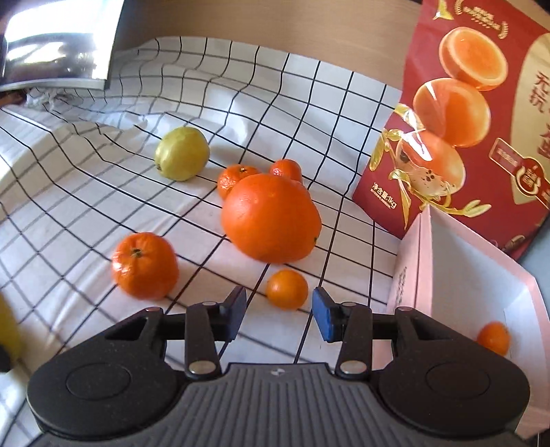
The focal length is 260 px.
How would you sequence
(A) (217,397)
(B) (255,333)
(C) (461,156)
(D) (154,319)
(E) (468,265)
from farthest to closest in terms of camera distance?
(E) (468,265) > (C) (461,156) > (B) (255,333) > (D) (154,319) > (A) (217,397)

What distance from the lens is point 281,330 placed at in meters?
0.173

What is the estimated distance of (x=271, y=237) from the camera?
0.587 feet

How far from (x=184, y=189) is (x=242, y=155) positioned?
86 millimetres

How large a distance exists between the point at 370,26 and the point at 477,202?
25.7cm

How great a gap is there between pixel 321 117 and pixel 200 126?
0.168 m

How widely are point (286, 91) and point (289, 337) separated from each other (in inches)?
12.53

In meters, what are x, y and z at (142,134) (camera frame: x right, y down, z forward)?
(-0.194, -0.140, 0.313)

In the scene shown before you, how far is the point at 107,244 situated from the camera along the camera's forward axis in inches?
7.39

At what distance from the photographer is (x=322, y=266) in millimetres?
230

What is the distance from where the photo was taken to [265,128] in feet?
1.000

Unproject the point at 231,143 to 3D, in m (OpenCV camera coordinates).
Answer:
(-0.057, -0.111, 0.304)

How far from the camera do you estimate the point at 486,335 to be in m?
0.165

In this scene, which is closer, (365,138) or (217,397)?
(217,397)

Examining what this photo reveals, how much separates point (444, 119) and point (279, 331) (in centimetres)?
25.2

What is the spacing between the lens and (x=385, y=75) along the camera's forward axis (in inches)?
10.70

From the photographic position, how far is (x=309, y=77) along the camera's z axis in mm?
305

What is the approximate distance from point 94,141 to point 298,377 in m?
0.379

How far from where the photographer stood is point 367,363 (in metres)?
0.058

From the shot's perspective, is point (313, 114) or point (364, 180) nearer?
point (364, 180)

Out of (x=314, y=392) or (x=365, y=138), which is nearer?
(x=314, y=392)

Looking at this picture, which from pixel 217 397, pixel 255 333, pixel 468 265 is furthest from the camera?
pixel 468 265

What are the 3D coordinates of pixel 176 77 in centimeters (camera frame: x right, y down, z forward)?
(-15.2, -23.4, 31.3)
